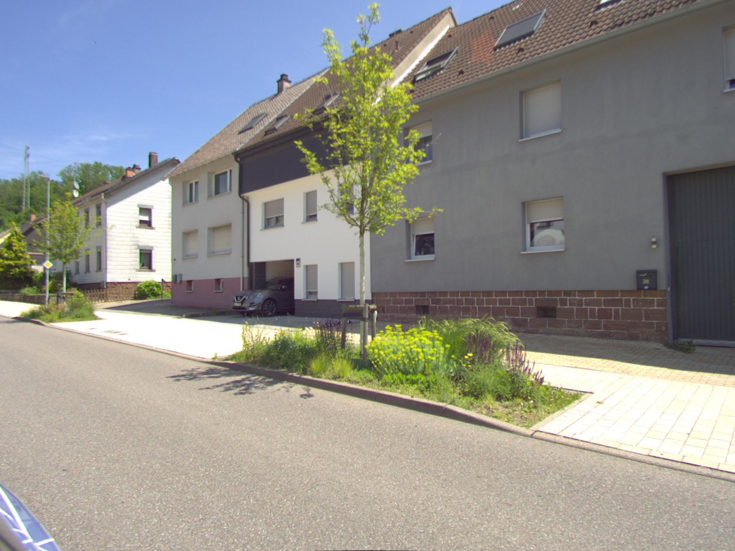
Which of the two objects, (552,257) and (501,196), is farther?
(501,196)

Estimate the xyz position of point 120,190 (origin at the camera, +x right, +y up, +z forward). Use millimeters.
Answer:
(-17381, 5810, 32349)

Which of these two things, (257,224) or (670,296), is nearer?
(670,296)

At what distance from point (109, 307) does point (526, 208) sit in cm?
2386

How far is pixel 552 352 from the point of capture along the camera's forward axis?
8.73 metres

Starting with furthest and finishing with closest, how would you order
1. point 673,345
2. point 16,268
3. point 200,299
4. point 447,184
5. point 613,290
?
point 16,268, point 200,299, point 447,184, point 613,290, point 673,345

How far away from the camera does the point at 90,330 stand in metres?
14.2

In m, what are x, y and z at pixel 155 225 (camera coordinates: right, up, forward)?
(-15.75, 3.64, 34.19)

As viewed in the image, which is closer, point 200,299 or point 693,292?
point 693,292

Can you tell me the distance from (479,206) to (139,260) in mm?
28649

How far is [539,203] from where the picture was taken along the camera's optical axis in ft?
38.2

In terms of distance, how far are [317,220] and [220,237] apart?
724cm

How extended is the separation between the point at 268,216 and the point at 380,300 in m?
7.15

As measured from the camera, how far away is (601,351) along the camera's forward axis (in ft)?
28.9

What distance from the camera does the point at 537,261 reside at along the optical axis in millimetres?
11385

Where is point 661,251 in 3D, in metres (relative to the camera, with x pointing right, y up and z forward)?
(6.17, 0.49, 9.57)

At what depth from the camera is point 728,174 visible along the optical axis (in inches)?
365

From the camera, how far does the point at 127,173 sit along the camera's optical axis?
39802mm

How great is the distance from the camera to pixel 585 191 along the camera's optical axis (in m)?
10.6

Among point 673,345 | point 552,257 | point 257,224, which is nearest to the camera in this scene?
point 673,345

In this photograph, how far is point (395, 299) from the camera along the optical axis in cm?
1458

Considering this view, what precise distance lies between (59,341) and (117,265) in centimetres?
2258

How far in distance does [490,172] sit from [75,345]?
11.2 m
